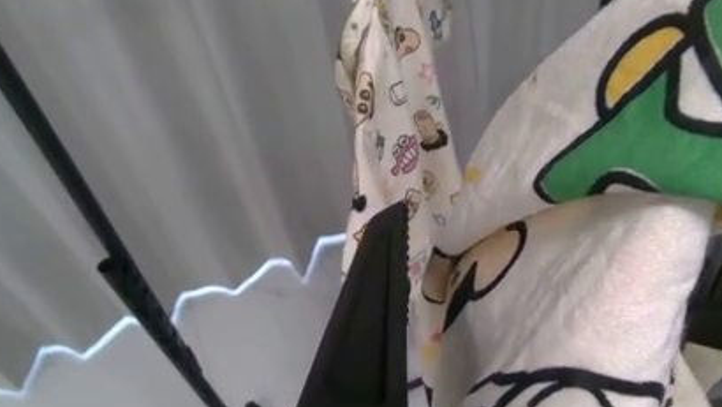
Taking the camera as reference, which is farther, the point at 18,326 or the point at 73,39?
the point at 18,326

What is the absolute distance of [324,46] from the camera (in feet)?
4.218

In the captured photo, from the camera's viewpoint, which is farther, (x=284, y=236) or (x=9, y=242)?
(x=284, y=236)

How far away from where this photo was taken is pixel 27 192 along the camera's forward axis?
1214 mm

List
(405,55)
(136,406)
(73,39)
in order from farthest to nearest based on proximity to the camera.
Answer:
(136,406) → (73,39) → (405,55)

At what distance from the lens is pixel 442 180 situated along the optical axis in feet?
2.631

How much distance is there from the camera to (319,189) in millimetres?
1530

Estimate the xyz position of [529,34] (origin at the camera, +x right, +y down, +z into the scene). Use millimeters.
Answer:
(434, -431, 1464)

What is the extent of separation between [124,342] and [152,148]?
0.548m

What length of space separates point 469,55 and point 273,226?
66.6 cm

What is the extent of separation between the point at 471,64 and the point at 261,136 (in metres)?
0.546

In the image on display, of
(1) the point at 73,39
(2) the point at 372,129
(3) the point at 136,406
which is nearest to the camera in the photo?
(2) the point at 372,129

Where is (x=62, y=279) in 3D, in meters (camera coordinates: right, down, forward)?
(-0.701, 0.181, 1.368)

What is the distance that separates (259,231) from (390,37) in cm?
101.7

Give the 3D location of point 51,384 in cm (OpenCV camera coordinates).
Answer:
(-76.6, 45.3, 142.2)

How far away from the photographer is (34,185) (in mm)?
1212

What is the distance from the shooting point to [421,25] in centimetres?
69.6

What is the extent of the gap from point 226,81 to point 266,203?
0.352 meters

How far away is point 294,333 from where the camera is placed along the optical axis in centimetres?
145.9

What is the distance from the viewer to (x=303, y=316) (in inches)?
58.89

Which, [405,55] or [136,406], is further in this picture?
[136,406]

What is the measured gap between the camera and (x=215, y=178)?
138.4 cm

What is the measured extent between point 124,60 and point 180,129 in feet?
0.614
